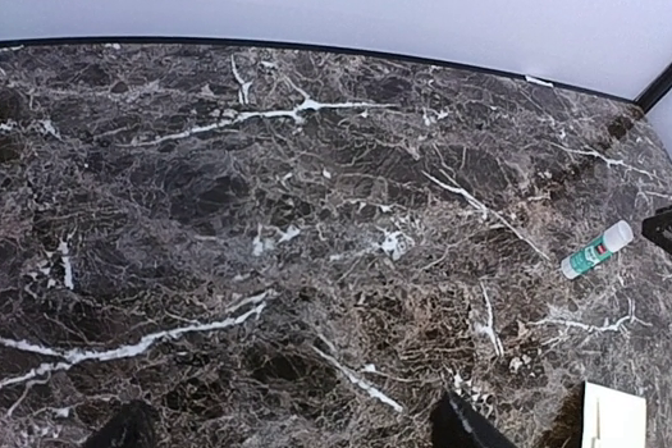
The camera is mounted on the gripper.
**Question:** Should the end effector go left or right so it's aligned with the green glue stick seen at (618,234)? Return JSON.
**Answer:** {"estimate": "right"}

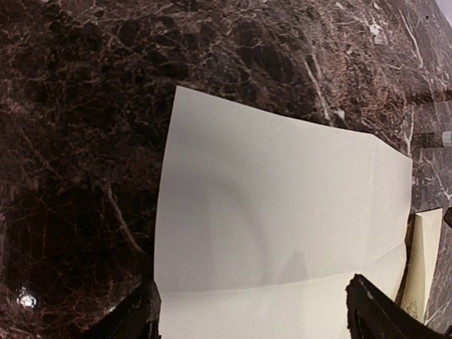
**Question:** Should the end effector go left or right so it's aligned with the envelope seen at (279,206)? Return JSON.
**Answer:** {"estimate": "right"}

